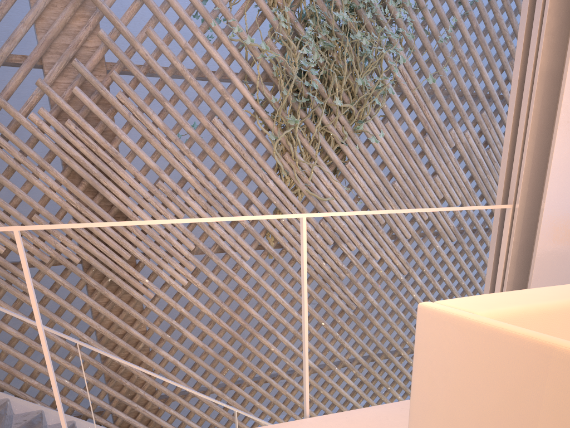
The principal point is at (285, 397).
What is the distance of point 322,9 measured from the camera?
2.17m

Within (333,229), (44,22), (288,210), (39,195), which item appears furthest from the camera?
(39,195)

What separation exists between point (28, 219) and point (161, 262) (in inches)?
22.6

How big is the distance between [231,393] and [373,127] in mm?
2469

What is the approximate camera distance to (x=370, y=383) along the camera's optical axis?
10.1 ft

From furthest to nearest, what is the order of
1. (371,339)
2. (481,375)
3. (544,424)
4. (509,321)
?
(371,339), (509,321), (481,375), (544,424)

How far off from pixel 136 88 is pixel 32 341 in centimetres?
218

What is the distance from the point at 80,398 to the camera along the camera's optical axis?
2346 mm

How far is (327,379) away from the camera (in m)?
2.90

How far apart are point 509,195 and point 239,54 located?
159 centimetres

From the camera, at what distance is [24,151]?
6.13ft

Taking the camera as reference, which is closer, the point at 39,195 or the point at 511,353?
the point at 511,353

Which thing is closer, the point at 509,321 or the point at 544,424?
the point at 544,424

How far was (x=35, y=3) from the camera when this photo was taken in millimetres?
1779

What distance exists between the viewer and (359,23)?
2.34 meters

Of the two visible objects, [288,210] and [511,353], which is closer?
[511,353]

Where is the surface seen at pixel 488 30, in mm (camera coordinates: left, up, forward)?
(-1150, 2078, 2590)

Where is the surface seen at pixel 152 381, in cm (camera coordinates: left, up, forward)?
(70, 9, 242)

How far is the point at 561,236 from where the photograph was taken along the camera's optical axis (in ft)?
3.69

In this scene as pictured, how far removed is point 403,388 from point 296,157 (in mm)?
1654

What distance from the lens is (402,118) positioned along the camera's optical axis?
2.59m

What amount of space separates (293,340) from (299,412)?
1.86 meters

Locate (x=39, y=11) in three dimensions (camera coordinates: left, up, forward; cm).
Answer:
(96, 151, 179)
